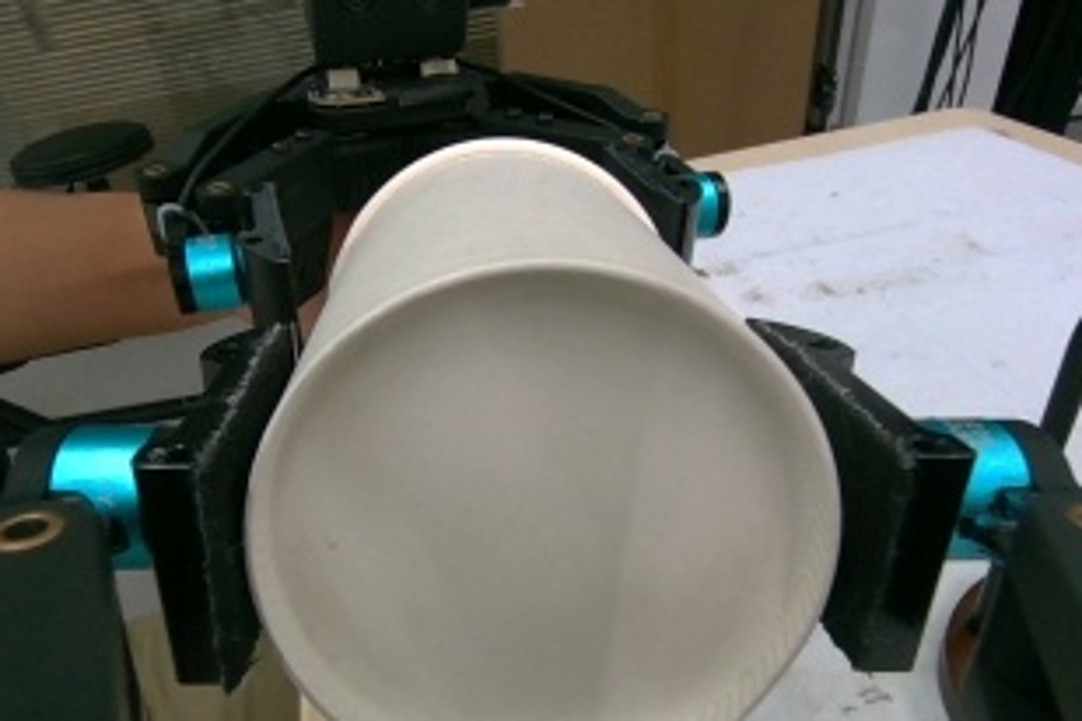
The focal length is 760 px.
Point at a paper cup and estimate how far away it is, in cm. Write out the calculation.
Position in the image: (544, 502)
Edges: (303, 686), (726, 308)
Size in the image = √((726 − 303)² + (686 − 308)²) = 567 px
Actual size ≈ 5.6 cm
Distance from the camera = focal length × actual size / size in the image = 760 × 5.6 / 567 = 7.5 cm
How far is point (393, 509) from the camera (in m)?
0.07
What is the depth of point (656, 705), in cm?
8.1
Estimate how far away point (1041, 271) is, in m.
0.40
